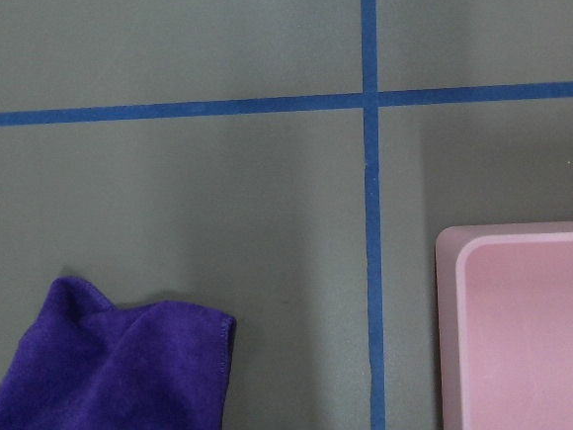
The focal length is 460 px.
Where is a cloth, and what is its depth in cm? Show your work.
Position in the image: (100, 366)
Endpoints: (16, 353), (230, 353)
Span in pixels = 230 − 16 = 214 px
Physical span ≈ 14.0 cm
Distance = focal length × physical span / span in pixels = 460 × 14.0 / 214 = 30.1 cm
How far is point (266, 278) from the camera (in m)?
0.32
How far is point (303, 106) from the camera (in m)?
0.31
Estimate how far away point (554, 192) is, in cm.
29.7
